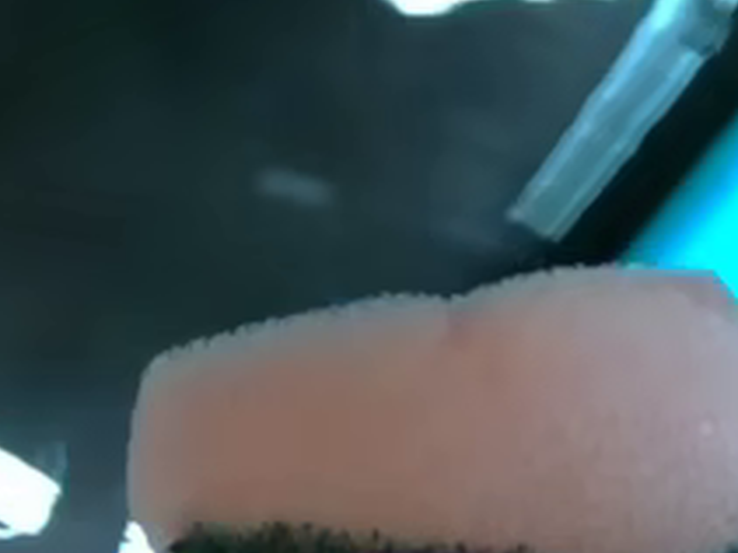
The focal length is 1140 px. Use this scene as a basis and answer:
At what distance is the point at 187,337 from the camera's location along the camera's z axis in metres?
0.26

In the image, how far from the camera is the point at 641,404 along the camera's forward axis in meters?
0.07

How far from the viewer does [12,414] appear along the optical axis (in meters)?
0.27

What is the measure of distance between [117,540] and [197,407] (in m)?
0.22

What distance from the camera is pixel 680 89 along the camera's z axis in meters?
0.25

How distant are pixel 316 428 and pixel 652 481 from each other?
0.02m

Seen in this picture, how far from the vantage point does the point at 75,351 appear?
261mm

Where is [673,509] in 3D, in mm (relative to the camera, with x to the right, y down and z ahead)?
(18, 14, 66)

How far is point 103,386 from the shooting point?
265mm

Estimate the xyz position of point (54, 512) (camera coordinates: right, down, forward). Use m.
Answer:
(-0.075, 0.057, 0.276)

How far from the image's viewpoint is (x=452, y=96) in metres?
0.25

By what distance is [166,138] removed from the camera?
0.808ft

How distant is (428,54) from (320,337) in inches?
6.83

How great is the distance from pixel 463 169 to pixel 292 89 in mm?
41

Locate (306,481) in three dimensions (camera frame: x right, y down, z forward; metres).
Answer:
(-0.004, 0.012, 0.068)

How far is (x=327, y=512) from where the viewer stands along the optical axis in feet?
0.22
